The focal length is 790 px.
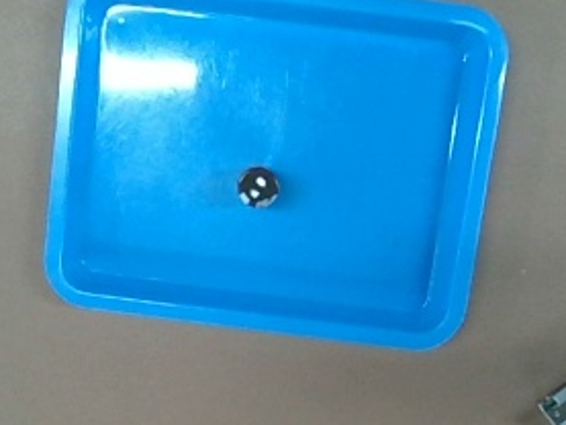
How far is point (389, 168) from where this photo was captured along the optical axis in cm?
64.3

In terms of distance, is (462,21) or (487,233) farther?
(487,233)

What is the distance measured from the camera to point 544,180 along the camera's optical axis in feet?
2.129

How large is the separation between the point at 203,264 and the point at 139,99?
0.142 meters

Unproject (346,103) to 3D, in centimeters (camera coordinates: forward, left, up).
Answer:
(63.7, -4.9, 8.5)

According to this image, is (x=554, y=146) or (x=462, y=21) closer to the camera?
(x=462, y=21)

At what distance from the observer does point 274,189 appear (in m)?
0.597

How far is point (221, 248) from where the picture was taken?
64.4 cm

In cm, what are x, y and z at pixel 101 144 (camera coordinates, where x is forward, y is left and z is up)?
(63.1, 14.6, 5.4)

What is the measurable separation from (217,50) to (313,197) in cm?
13.9

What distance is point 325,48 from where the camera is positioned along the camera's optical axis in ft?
2.072

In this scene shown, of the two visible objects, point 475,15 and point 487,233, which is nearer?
point 475,15

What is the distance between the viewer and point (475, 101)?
62.2 cm

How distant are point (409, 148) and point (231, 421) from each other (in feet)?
0.883

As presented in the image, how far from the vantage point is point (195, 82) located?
0.630m

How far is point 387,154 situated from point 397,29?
9.6 centimetres

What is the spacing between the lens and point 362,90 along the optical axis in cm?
63.6

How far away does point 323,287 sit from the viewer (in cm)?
65.0

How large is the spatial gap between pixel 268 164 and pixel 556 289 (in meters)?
0.256

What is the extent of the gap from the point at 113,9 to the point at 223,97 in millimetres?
109

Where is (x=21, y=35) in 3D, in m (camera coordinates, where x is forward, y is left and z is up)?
(0.621, 0.207, 0.139)
